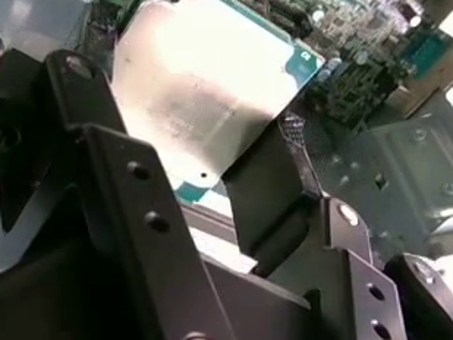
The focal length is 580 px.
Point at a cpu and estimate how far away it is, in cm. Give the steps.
Location: (211, 84)
Endpoints: (118, 37), (263, 129)
Size in pixels = sqrt((263 - 118)^2 + (129 - 37)^2) = 172 px
Real size ≈ 4.6 cm
Distance from the camera = focal length * real size / size in pixels = 580 * 4.6 / 172 = 15.5 cm
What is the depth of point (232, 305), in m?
0.091
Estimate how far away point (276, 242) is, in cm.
14.0
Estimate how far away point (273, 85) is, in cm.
15.1
